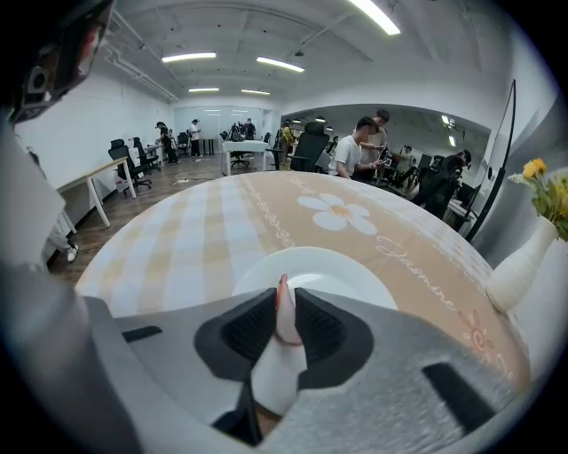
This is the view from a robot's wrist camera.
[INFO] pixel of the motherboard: No motherboard visible
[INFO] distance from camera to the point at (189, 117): 13.5 feet
